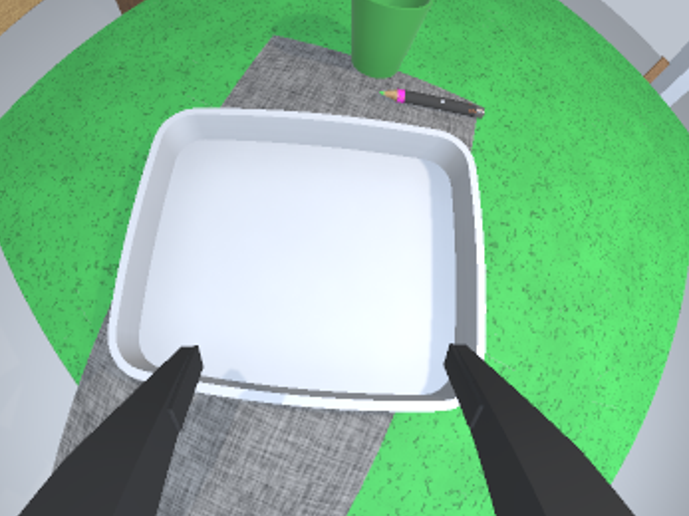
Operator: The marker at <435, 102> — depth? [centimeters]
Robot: 29.9 cm
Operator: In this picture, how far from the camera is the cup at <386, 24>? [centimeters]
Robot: 23.8 cm
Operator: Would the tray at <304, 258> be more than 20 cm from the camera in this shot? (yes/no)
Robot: Yes
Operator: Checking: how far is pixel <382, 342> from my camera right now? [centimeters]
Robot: 24.2 cm
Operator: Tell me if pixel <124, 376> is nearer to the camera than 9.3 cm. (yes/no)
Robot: No
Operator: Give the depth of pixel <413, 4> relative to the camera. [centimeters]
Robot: 25.8 cm
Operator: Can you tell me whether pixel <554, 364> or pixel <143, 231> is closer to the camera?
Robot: Pixel <143, 231>
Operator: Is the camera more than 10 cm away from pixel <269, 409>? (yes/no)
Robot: Yes
